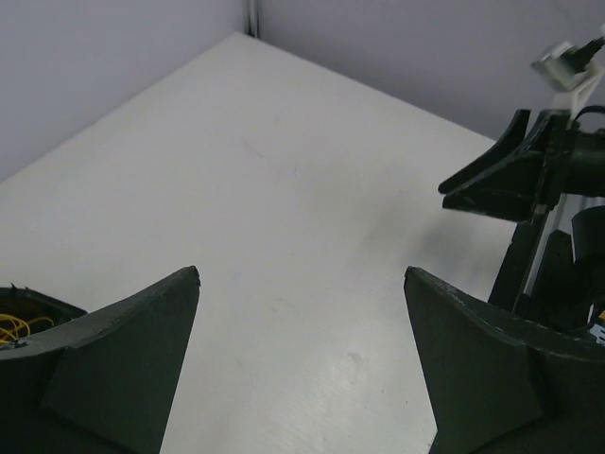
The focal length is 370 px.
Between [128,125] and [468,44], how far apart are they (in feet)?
2.033

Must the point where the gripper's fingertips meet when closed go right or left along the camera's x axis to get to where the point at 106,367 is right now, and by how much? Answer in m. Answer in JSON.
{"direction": "left", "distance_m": 0.043}

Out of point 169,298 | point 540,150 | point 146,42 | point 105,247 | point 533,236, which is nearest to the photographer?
point 169,298

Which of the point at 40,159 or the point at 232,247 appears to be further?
the point at 40,159

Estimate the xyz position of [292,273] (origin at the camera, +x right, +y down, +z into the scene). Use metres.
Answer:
(-0.017, 0.056, 0.508)

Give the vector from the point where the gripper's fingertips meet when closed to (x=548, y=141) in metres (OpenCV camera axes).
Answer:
(0.214, -0.097, 0.171)

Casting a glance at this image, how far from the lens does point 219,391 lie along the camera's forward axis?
41.8 cm

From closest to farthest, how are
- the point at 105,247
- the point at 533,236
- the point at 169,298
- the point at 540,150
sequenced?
1. the point at 169,298
2. the point at 540,150
3. the point at 105,247
4. the point at 533,236

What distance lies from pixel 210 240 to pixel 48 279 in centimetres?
21.2

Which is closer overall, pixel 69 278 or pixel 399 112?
pixel 69 278

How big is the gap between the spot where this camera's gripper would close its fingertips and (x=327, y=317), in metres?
0.340

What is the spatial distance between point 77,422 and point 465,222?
58.7cm

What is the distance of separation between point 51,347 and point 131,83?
0.734 metres

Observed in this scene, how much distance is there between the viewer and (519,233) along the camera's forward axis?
57.3 centimetres

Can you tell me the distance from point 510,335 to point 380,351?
15.68 inches

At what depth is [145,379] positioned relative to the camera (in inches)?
4.00

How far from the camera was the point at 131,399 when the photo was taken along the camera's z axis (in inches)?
3.69

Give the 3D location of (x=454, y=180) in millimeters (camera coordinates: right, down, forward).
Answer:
(167, -59, 415)

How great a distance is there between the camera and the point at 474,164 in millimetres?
410

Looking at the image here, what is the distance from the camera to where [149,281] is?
48.7 cm

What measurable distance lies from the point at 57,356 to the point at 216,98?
0.710 metres

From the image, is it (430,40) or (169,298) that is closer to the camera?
(169,298)

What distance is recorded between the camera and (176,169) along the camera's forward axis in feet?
1.967

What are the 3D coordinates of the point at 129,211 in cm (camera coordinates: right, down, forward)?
(-26.2, -3.2, 54.8)

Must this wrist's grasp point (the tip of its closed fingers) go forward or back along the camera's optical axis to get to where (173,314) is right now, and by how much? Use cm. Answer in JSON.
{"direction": "back", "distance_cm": 2.7}

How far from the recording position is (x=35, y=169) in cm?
58.2

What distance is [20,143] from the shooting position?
56.5 cm
